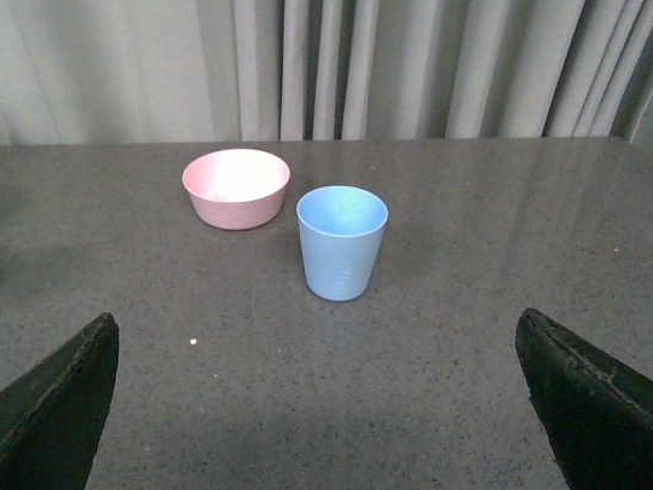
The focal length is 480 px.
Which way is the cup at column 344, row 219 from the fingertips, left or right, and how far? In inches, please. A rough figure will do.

The left/right displacement of the cup at column 344, row 219 relative to the tool tip is 2 in to the right.

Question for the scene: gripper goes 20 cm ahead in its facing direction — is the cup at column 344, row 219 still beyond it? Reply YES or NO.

YES

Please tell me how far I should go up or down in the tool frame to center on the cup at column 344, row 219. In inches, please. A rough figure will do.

The TCP, moving up or down in gripper coordinates to center on the cup at column 344, row 219, needs to go 6 in down.

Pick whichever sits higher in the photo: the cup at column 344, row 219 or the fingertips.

The cup at column 344, row 219 is higher in the photo.

